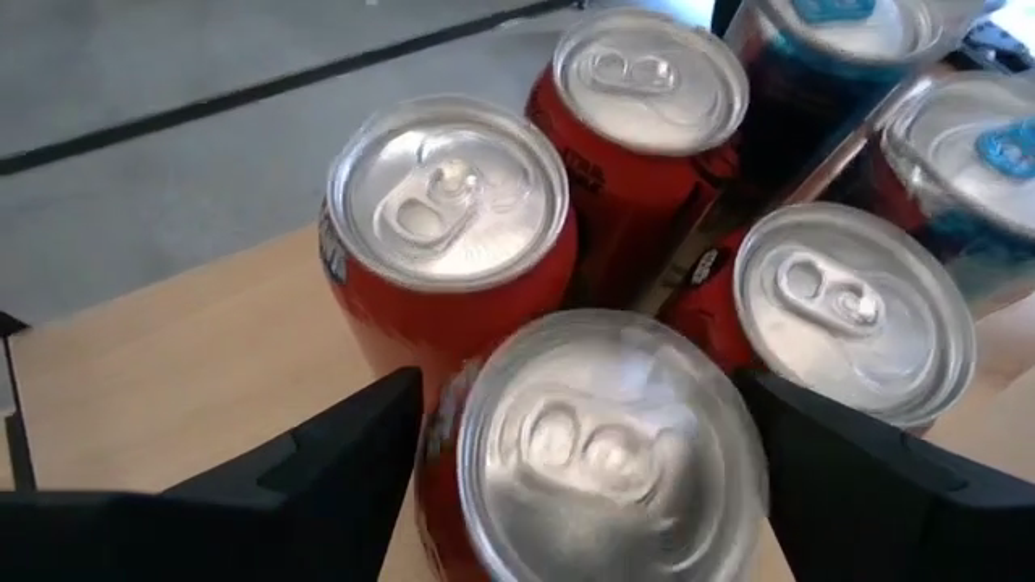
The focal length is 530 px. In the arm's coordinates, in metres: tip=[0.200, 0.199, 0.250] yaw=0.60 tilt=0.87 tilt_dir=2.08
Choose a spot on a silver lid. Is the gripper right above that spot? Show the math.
Silver lid: pixel (607, 437)
Going straight down, the gripper lands at: (570, 388)
Offset right in the image ≈ 0.001 m
Offset up in the image ≈ -0.016 m
Image right, in the arm's axes = (cos(yaw), sin(yaw)) = (cos(0.60), sin(0.60)) = (0.825, 0.565)
Image up, in the arm's axes = (-sin(yaw), cos(yaw)) = (-0.565, 0.825)
Move = offset right × image right + offset up × image up = 0.001 × (0.825, 0.565) + (-0.016) × (-0.565, 0.825) = (0.010, -0.013) m
Target = tip + move = (0.200, 0.199) + (0.010, -0.013) = (0.210, 0.186) m
Distance to move = √(0.010² + (-0.013)²) = 0.016 m
Lined up (within 0.02 m)? 0.016 < 0.02, so yes
